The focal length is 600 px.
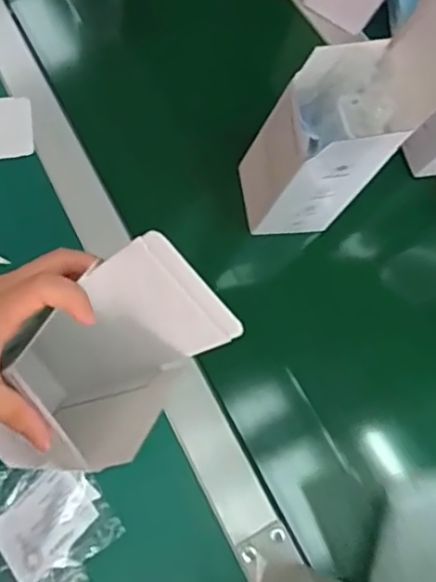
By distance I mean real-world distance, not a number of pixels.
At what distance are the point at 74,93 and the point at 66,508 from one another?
2.728ft

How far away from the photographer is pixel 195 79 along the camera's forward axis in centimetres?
106.7

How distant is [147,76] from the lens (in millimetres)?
1068

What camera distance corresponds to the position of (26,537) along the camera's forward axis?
0.48m

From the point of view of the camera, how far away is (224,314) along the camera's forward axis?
320 millimetres

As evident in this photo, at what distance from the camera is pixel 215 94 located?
1087 mm

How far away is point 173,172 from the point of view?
118.0 centimetres

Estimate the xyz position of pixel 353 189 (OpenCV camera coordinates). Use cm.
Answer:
(10.6, -8.5, 50.1)

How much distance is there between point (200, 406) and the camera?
0.51 m

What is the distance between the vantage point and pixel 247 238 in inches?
27.56

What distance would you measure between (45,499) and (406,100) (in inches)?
15.22

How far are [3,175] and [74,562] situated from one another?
1.021 ft

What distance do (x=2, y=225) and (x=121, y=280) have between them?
0.842ft

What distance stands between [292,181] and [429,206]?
0.25 meters

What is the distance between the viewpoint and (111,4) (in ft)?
3.00

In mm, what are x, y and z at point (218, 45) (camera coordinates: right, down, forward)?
(7, -429, 1005)

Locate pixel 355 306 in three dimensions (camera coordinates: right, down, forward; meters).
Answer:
(0.169, 0.008, 0.845)

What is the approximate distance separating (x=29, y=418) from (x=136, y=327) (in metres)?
0.08
